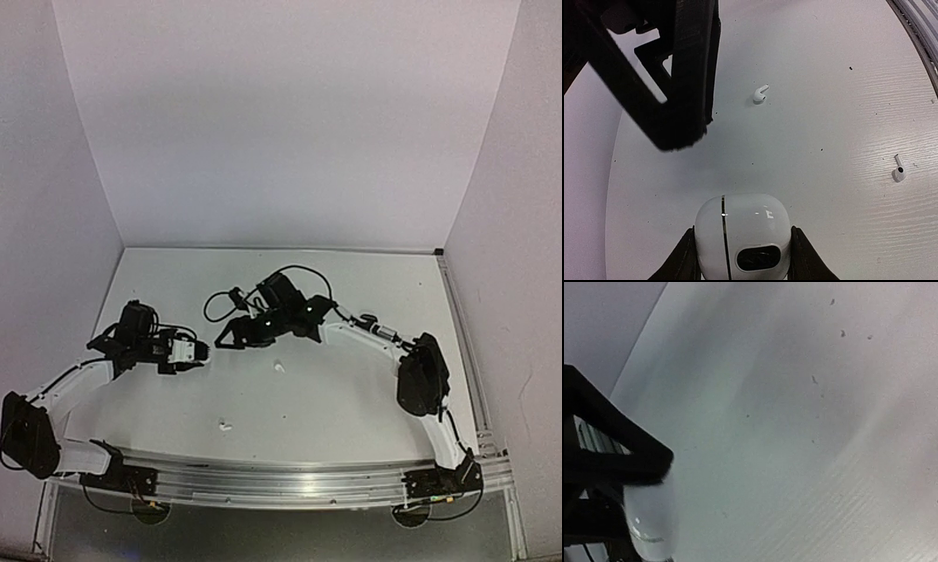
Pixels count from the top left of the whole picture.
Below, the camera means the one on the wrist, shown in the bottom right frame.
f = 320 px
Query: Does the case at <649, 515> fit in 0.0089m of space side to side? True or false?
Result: false
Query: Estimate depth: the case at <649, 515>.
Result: 12.6cm
